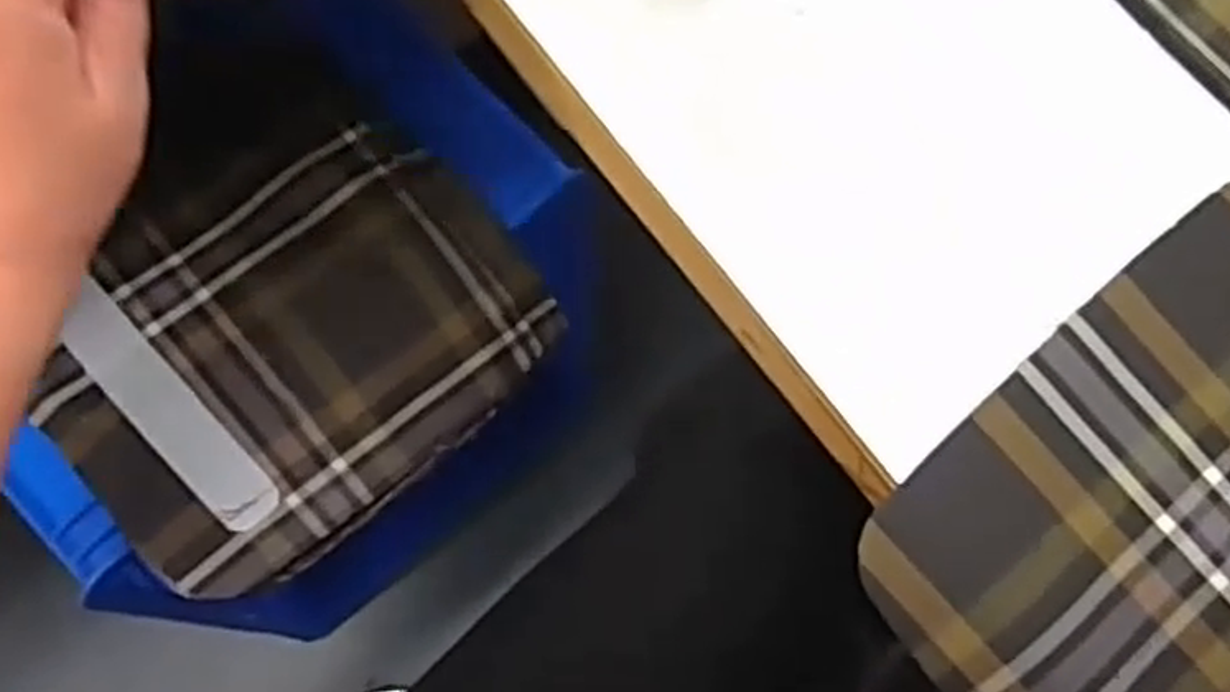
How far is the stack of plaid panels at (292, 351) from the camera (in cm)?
60.8
